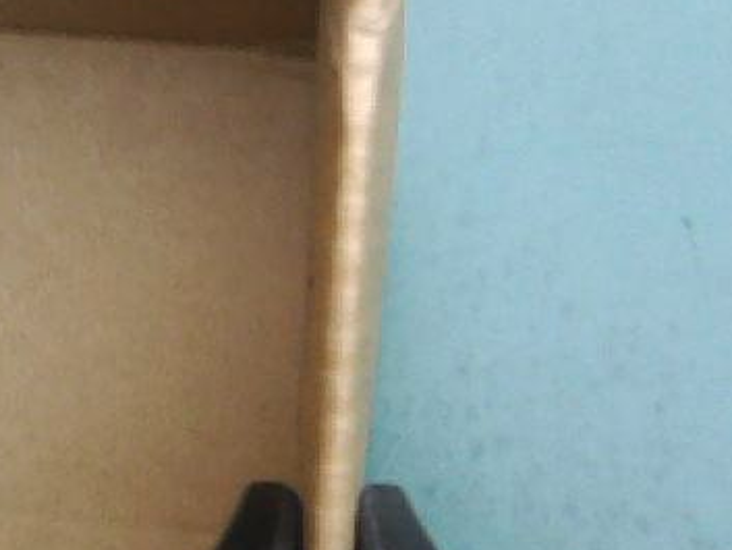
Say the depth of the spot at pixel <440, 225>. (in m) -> 0.217
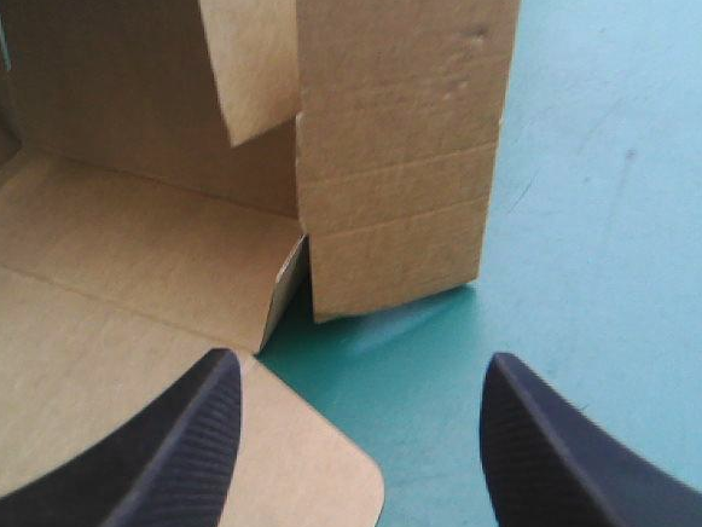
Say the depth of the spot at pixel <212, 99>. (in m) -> 0.367
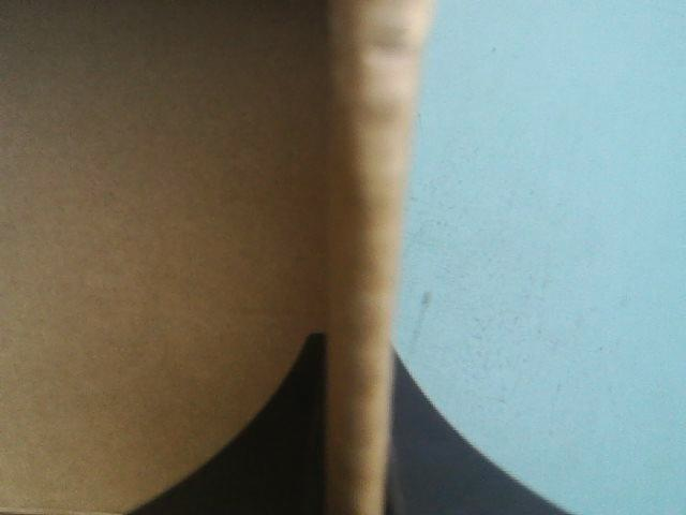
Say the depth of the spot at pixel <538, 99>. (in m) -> 0.428
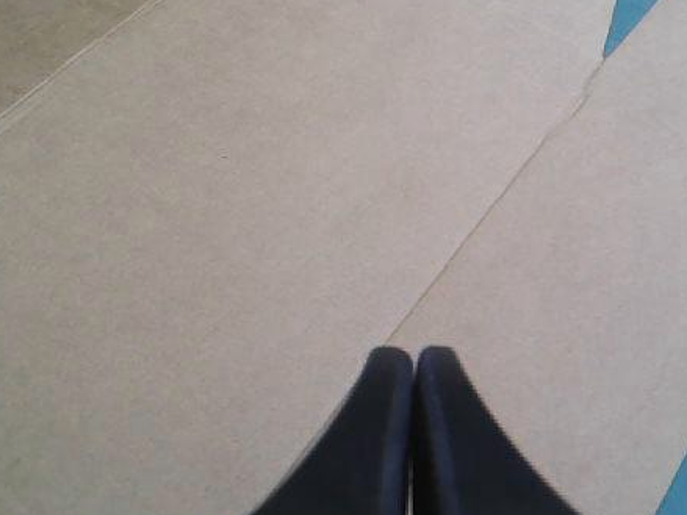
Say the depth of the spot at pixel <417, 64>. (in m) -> 0.332
